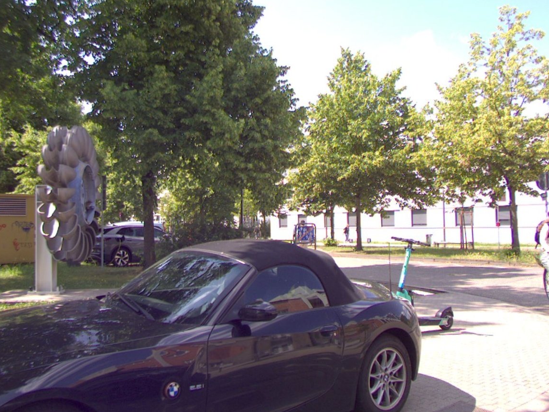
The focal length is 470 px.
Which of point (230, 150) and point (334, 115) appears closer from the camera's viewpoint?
point (230, 150)

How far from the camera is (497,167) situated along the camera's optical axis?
60.3ft

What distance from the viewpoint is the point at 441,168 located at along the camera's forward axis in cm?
2154

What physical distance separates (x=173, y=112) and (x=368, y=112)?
43.7ft

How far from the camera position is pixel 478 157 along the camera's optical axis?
19166mm

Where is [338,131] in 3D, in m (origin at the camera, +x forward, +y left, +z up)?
(22.22, -2.83, 3.25)

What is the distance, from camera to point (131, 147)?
10.8 metres

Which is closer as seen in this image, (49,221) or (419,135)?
(49,221)

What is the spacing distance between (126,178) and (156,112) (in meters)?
3.24

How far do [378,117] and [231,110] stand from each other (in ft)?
41.2

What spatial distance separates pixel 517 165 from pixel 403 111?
18.8 feet

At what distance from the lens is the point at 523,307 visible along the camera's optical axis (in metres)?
8.77

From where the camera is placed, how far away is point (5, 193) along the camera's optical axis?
16241 mm

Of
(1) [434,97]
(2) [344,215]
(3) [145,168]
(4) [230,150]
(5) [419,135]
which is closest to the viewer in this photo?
(4) [230,150]

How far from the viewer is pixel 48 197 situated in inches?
291

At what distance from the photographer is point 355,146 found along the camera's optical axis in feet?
82.1

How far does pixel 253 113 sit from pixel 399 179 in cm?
1358

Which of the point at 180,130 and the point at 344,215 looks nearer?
the point at 180,130

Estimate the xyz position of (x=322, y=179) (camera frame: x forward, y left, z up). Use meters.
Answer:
(22.60, -2.17, 1.16)

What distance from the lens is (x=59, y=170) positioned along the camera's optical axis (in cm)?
740

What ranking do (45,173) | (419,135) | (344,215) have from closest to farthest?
1. (45,173)
2. (419,135)
3. (344,215)

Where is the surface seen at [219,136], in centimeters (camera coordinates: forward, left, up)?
(991, 118, 140)

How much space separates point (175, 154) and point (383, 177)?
14.3 metres
